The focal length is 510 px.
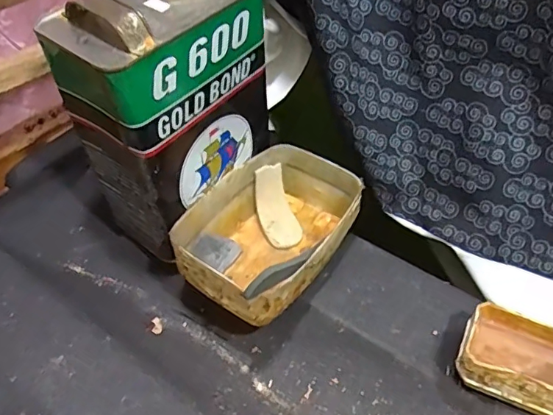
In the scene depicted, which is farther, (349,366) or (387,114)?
(387,114)

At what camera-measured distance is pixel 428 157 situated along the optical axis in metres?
0.586

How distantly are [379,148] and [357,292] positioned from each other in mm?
179

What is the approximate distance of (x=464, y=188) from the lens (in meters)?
0.565

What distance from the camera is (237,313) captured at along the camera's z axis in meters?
0.444

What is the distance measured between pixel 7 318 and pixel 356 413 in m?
0.338

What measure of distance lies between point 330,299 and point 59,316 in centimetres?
25.7

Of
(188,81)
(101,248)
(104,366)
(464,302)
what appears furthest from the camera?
(101,248)

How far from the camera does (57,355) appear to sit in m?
0.456

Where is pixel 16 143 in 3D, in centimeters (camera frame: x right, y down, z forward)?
(-32.6, -8.0, 64.2)

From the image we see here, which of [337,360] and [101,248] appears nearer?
[337,360]

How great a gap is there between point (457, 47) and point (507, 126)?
0.317 feet

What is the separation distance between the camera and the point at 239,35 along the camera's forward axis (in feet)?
1.405

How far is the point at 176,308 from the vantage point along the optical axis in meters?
0.532

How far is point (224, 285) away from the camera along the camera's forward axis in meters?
0.441

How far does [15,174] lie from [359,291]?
430 mm

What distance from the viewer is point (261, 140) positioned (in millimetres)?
546

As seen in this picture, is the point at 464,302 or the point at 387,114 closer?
the point at 464,302

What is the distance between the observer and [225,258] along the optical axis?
1.685ft

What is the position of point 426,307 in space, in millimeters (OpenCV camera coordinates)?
(144, 95, 489)

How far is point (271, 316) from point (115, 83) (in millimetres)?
227

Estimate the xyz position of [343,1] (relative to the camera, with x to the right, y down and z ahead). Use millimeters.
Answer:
(70, -213, 532)

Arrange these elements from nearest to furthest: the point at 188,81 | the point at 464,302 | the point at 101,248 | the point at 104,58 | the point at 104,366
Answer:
the point at 104,58
the point at 188,81
the point at 104,366
the point at 464,302
the point at 101,248
